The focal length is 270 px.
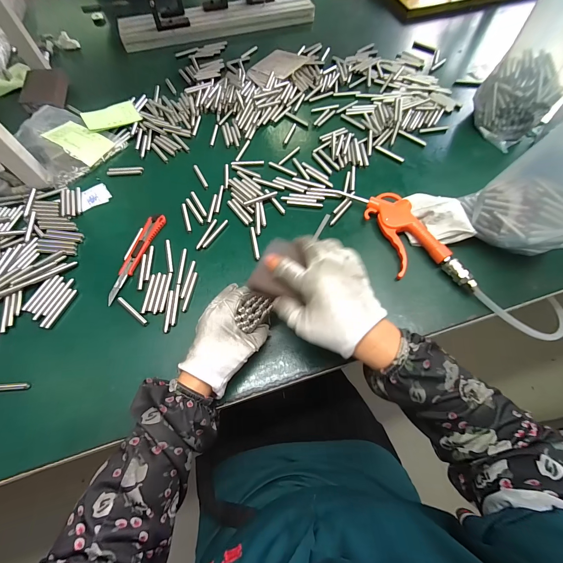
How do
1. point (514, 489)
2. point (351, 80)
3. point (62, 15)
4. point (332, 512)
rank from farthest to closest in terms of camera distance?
1. point (62, 15)
2. point (351, 80)
3. point (332, 512)
4. point (514, 489)

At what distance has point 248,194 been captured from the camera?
0.457m

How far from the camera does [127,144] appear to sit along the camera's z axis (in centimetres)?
52.6

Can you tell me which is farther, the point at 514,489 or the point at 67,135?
the point at 67,135

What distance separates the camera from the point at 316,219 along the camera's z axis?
0.439 metres

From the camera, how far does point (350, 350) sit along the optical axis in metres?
0.258

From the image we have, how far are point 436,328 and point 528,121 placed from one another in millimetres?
445

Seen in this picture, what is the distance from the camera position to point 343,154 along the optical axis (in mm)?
498

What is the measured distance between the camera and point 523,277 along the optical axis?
1.311 ft

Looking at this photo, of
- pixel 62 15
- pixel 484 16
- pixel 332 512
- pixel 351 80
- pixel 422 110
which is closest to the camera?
pixel 332 512

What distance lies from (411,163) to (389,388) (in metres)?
0.420

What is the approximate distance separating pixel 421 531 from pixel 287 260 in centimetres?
26.0

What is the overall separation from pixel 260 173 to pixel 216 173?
0.078 metres

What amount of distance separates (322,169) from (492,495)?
18.27 inches

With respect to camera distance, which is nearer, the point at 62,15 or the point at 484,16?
the point at 62,15

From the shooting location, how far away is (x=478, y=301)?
0.370 metres

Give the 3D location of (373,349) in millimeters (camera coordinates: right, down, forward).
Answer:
(86, 63, 254)

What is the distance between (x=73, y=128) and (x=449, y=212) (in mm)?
664

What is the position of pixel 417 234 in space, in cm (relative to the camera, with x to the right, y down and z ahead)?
(19.9, -7.0, 40.2)

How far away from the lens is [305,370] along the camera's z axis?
0.335m

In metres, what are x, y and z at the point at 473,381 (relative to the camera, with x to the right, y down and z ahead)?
(0.181, 0.094, 0.258)

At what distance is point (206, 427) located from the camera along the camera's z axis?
27.9cm

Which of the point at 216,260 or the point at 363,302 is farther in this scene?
the point at 216,260
